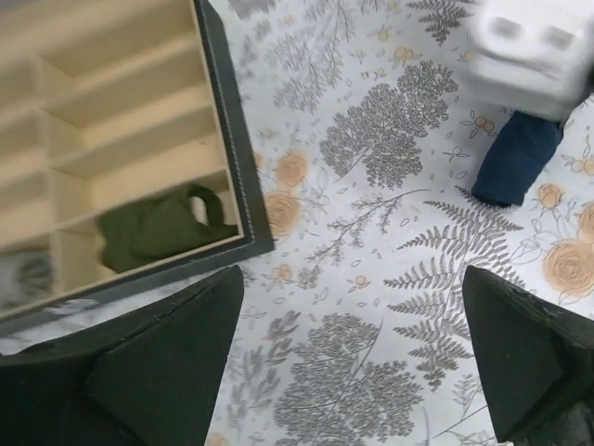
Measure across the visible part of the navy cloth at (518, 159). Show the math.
True size ≈ 4.1 cm
Edge pixels: (491, 145), (540, 172)
Size in the image = sqrt((540 - 491)^2 + (172 - 145)^2) = 56 px
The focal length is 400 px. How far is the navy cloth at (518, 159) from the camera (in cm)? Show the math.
Depth = focal length * true size / size in the image = 400 * 4.1 / 56 = 29.3 cm
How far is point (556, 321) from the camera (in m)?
0.091
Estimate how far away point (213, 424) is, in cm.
32.3
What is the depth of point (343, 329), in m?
0.318
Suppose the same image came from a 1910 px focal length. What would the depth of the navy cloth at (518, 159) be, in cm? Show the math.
Depth = focal length * true size / size in the image = 1910 * 4.1 / 56 = 139.8 cm
